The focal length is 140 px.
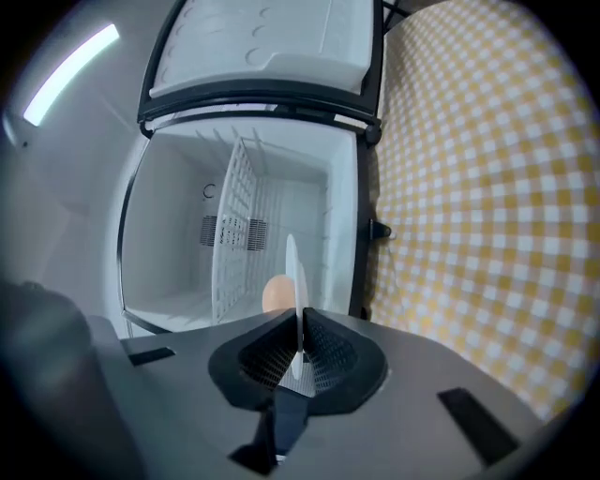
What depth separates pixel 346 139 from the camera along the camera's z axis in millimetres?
220

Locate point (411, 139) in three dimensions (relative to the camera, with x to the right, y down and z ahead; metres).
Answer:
(0.148, -0.135, 0.137)

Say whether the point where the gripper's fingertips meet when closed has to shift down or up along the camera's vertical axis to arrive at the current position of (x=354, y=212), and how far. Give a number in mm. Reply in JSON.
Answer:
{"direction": "up", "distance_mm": 95}

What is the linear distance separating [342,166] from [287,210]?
0.660ft

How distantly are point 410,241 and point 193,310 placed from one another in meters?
0.39

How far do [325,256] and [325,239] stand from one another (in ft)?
0.13

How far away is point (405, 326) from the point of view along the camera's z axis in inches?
5.16

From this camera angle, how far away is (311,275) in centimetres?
38.9

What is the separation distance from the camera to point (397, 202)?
0.17 meters

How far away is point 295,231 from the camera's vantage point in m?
0.40

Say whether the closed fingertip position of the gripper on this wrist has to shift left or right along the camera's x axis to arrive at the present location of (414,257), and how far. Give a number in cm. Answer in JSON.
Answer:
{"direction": "right", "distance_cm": 14.0}

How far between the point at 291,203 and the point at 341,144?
0.21m

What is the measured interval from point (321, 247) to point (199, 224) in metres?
0.36

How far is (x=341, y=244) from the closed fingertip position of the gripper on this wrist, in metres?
0.16

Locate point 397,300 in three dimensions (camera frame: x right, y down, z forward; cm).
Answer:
(12.6, 7.8, 15.4)

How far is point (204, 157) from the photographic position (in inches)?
11.31

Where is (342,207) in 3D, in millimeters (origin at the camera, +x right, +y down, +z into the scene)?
(74, -57, 241)

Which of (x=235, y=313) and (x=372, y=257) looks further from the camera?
(x=235, y=313)

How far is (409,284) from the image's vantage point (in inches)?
5.55

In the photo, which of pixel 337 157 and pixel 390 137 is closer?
pixel 390 137

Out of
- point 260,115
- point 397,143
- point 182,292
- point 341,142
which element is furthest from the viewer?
point 182,292

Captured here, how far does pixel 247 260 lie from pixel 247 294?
0.10 m

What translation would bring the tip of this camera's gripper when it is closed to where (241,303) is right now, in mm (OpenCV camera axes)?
(-138, 102, 210)

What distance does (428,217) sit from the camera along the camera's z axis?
4.79 inches

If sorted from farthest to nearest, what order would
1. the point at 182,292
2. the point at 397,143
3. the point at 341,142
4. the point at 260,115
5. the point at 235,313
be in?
the point at 182,292 → the point at 235,313 → the point at 341,142 → the point at 260,115 → the point at 397,143

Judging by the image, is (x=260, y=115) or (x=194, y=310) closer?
(x=260, y=115)

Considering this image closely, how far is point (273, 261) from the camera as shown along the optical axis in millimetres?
391
